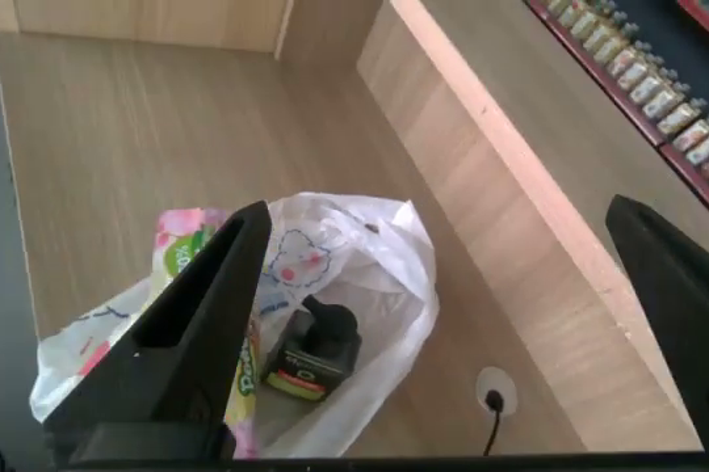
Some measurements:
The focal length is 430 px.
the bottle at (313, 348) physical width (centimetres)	6
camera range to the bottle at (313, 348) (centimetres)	32
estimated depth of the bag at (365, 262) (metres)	0.48
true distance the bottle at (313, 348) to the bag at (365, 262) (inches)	7
